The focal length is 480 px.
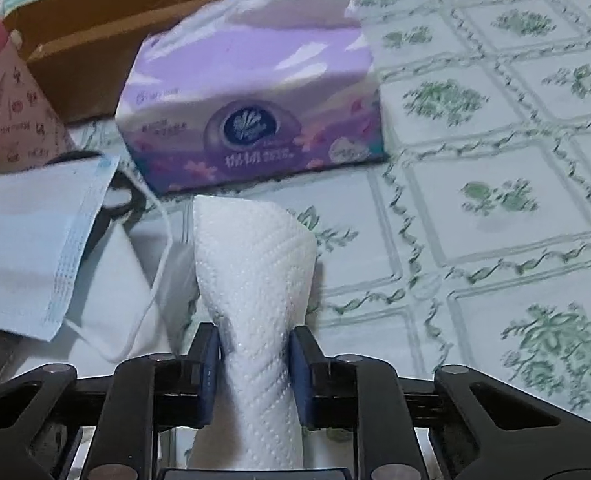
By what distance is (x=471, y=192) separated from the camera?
227mm

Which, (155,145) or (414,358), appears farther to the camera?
(155,145)

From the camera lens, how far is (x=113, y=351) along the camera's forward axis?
0.18 metres

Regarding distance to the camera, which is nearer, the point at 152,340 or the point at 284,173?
the point at 152,340

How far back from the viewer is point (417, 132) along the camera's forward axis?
264mm

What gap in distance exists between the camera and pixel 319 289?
209mm

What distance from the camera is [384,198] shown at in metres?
0.23

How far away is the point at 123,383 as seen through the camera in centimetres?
8.9

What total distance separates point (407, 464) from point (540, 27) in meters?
0.36

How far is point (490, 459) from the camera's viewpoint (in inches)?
2.57

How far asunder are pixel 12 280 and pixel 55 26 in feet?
1.43

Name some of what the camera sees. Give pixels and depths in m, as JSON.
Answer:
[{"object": "white embossed paper towel", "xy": [255, 324], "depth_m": 0.142}, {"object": "green-patterned tablecloth", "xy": [578, 163], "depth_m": 0.225}]

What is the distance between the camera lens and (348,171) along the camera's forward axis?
252 millimetres

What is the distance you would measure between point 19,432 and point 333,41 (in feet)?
0.71

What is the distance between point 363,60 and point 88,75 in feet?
0.71

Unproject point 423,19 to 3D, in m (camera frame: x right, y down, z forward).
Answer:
(0.105, -0.174, 0.349)

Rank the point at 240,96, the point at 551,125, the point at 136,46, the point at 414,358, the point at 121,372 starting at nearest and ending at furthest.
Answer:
the point at 121,372
the point at 414,358
the point at 240,96
the point at 551,125
the point at 136,46

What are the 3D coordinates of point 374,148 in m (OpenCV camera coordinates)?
(0.041, -0.047, 0.244)
